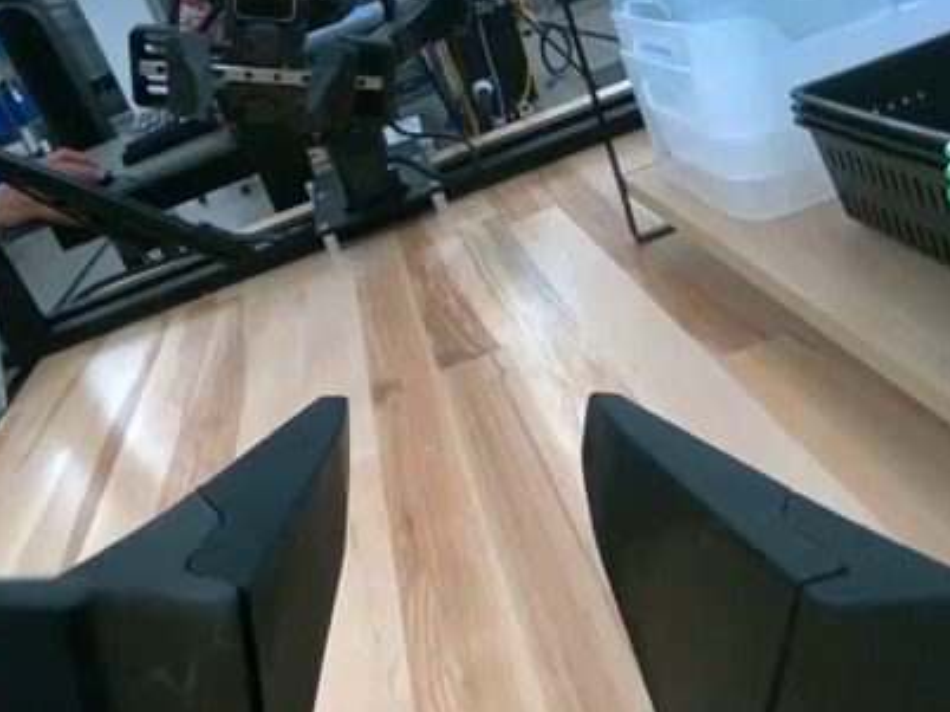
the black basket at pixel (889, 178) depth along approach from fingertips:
20.4 cm
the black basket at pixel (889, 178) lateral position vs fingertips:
Right by 18.7 cm
